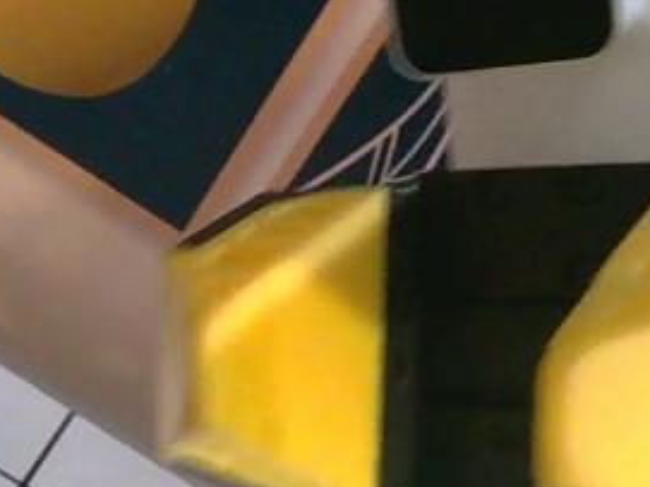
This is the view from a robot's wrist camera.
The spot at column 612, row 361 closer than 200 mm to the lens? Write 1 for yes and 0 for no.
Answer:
1
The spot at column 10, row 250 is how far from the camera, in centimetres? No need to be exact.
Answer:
About 65 cm from the camera.
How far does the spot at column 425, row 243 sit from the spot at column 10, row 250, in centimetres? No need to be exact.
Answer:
Straight line: 52 cm.
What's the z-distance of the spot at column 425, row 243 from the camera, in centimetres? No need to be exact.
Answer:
The camera is 19 cm from the spot at column 425, row 243.
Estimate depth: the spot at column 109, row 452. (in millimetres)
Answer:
About 572 mm.
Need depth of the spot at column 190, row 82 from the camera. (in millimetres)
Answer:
It's about 619 mm away.
